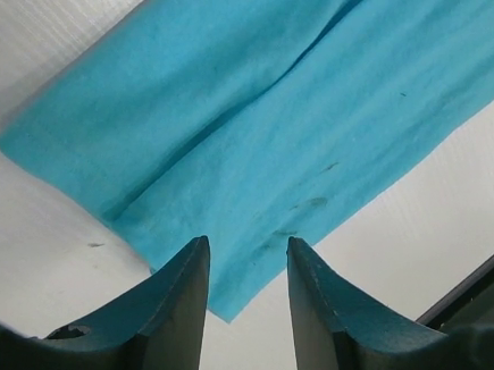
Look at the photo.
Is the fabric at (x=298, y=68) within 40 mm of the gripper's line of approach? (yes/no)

Yes

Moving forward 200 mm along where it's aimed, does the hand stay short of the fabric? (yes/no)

No

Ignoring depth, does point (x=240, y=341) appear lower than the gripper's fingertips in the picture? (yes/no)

Yes

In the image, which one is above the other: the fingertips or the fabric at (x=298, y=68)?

The fabric at (x=298, y=68)

